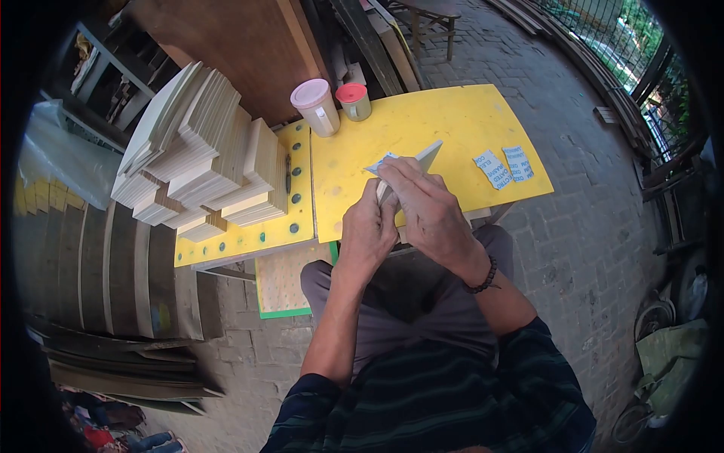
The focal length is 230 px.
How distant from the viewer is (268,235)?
1.837ft

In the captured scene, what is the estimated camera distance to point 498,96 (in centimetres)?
54.6

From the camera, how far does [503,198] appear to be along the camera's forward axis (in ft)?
1.516

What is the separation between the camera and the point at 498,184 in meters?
0.473

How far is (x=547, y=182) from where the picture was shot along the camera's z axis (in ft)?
1.454

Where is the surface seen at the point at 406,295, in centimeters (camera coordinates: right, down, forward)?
(16.8, 29.8, 98.0)

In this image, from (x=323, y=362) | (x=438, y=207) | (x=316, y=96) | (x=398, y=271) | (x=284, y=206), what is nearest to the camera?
(x=438, y=207)

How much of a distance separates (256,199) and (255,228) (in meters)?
0.118

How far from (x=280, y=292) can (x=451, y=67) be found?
174.9cm

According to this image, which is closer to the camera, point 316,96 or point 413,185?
point 413,185

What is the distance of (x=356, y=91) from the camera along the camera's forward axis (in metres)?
0.536

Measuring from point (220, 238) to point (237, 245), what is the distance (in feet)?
0.275

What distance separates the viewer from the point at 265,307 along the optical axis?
2.834ft

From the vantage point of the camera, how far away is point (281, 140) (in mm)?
644

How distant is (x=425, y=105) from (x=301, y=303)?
81.3 centimetres

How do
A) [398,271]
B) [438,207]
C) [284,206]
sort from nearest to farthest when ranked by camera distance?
1. [438,207]
2. [284,206]
3. [398,271]

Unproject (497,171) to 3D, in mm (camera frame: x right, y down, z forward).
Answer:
(309, -135, 482)

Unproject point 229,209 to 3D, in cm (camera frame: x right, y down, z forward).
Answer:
(-34.5, -4.5, 50.2)

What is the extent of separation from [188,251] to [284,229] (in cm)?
39.7

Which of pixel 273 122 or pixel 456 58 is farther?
pixel 456 58

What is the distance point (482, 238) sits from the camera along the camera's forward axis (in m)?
0.540

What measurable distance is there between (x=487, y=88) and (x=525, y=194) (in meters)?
0.376

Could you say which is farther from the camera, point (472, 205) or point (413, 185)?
point (472, 205)
